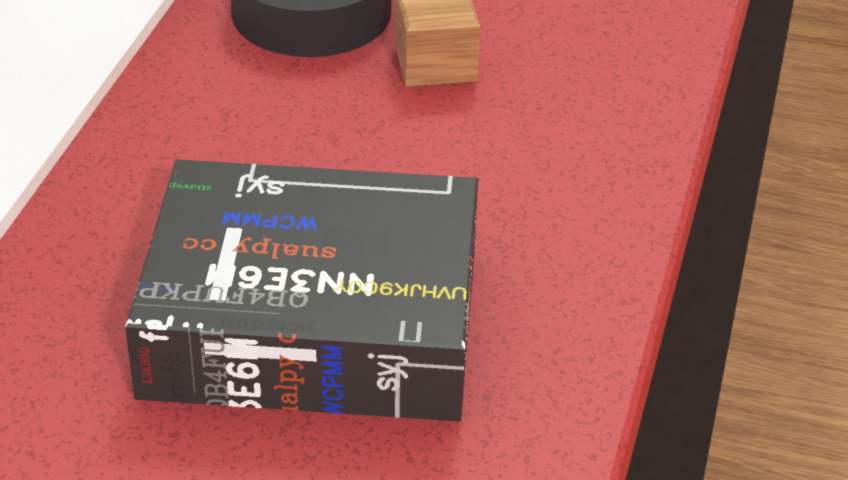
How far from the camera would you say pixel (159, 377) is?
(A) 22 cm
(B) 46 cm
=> (B)
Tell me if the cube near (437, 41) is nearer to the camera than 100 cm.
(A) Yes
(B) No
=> (A)
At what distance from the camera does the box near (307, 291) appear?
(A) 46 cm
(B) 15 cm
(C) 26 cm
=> (A)
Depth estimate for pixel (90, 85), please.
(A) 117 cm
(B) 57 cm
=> (B)
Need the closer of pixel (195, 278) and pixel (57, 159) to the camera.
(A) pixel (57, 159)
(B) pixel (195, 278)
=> (B)
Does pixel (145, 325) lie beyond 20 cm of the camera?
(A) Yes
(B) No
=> (A)
